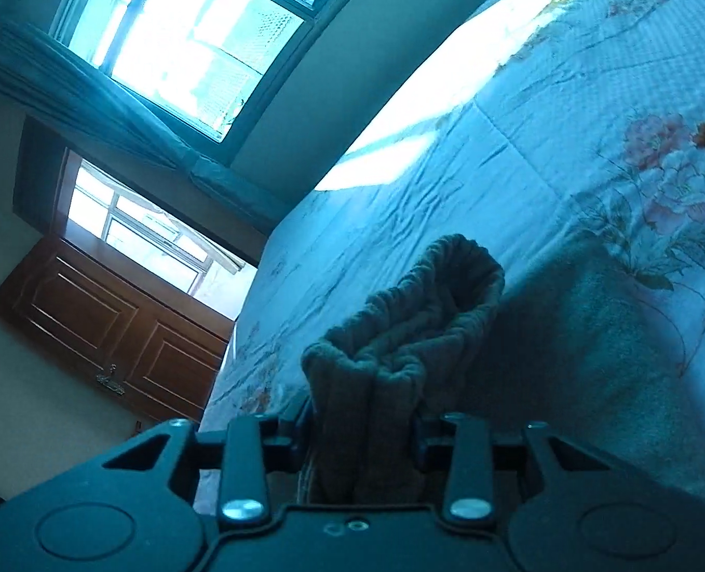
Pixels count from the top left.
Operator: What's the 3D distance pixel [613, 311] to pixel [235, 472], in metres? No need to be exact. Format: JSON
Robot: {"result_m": 0.2}
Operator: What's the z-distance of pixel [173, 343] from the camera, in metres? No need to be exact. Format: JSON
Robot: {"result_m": 2.3}
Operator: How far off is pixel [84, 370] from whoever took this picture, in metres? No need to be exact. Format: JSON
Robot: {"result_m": 1.8}
